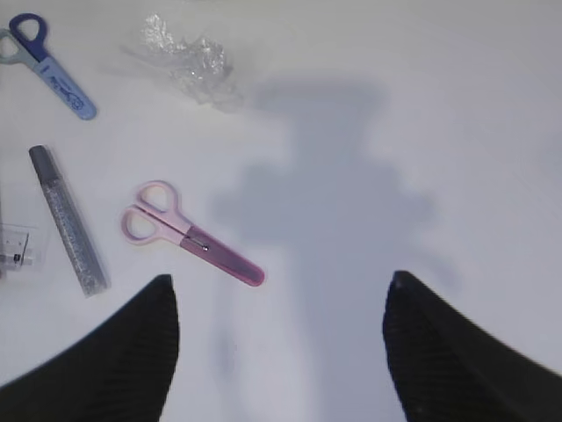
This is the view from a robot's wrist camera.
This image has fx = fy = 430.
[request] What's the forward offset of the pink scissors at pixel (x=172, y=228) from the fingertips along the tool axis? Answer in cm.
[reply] 19.7
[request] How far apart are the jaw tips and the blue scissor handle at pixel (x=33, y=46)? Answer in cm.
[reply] 36.5
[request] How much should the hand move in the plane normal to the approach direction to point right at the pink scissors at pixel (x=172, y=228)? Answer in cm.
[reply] left 7.9, down 8.9
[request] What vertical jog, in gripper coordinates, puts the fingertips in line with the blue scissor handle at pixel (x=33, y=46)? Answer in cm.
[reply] up 3.5
